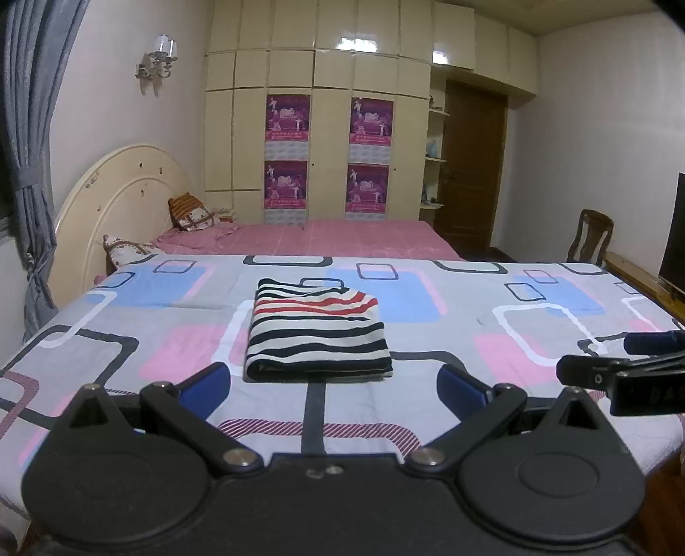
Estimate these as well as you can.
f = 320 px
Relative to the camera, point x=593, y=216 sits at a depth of 200.5 centimetres.
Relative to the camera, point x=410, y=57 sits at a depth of 234.9 centimetres.
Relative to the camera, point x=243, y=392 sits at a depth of 41.3 centimetres.
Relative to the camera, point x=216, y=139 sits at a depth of 256.0 centimetres.
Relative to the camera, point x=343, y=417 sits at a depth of 38.2 centimetres.
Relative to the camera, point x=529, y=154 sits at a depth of 290.3 centimetres.
